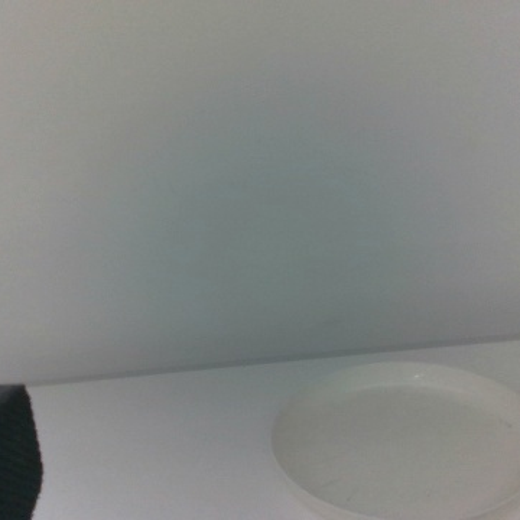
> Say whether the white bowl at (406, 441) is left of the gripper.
no
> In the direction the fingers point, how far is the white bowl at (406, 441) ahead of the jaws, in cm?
29.2
